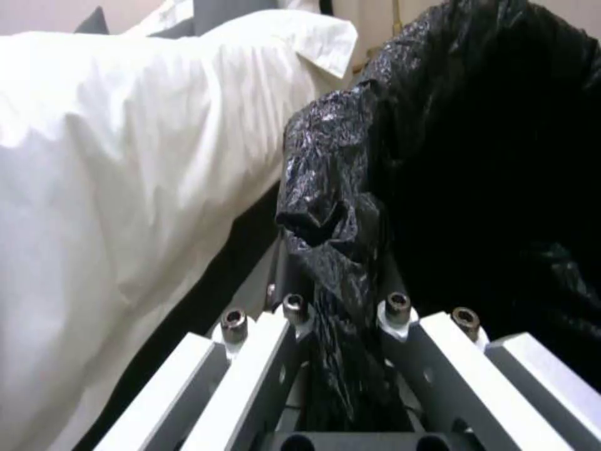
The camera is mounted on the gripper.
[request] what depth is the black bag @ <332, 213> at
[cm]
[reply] approximately 10.7 centimeters
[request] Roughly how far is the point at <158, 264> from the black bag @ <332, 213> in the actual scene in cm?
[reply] approximately 32.0 centimeters
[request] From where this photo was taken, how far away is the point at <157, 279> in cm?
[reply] approximately 37.0 centimeters
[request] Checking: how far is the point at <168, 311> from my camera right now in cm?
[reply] approximately 40.2 centimeters
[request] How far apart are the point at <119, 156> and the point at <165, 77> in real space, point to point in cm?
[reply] approximately 13.5 centimeters
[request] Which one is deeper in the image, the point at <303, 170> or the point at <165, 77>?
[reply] the point at <165, 77>
